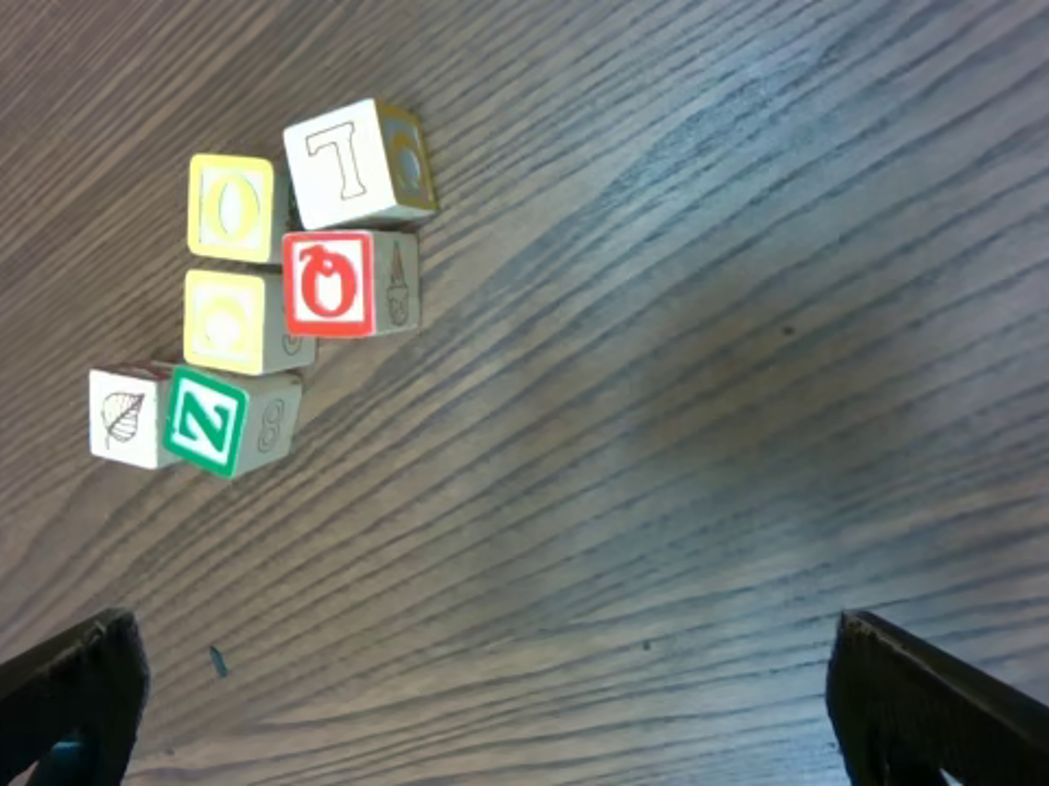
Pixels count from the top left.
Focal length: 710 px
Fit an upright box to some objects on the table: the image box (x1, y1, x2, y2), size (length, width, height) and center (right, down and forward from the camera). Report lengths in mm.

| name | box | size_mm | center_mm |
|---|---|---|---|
| wooden alphabet block | [284, 98, 437, 229] | [32, 31, 30] | [-44, -63, 205] |
| wooden alphabet block | [284, 229, 420, 338] | [31, 29, 31] | [-49, -33, 211] |
| wooden alphabet block | [164, 367, 302, 478] | [32, 32, 31] | [-93, 6, 231] |
| wooden alphabet block | [90, 360, 177, 469] | [32, 30, 31] | [-127, 6, 242] |

